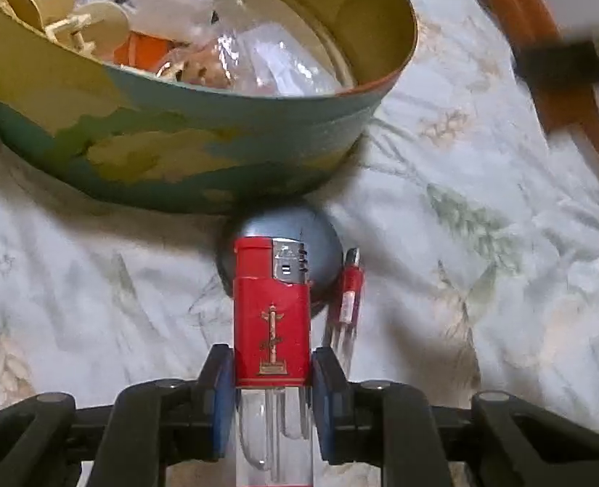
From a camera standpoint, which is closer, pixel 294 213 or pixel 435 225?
pixel 294 213

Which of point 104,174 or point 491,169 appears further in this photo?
point 491,169

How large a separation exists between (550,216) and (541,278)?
6.3 cm

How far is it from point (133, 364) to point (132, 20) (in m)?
0.161

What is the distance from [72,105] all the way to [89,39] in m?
0.033

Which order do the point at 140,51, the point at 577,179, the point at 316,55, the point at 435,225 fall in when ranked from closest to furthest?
the point at 140,51, the point at 435,225, the point at 316,55, the point at 577,179

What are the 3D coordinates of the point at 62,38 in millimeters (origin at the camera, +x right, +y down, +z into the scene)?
(-98, -86, 200)

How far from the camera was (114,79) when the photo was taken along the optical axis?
0.188 metres

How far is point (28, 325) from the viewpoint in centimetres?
19.5

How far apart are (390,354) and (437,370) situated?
0.028 m

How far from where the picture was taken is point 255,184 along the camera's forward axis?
10.08 inches

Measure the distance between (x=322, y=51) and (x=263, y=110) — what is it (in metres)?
0.185

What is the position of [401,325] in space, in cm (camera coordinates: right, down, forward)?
(5.1, 4.1, 26.7)

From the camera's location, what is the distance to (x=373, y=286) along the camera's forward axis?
0.894 ft

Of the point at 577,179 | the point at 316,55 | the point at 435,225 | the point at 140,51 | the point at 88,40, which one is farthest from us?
the point at 577,179

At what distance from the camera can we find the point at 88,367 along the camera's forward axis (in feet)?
0.646

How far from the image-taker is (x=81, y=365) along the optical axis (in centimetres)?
19.6

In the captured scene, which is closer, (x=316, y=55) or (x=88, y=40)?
(x=88, y=40)

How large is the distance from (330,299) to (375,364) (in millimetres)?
37

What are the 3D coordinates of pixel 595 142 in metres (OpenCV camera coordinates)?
(1.163, -0.390, 1.881)

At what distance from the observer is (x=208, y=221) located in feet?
0.856

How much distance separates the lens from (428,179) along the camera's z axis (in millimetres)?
332

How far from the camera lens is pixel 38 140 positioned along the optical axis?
0.224 meters
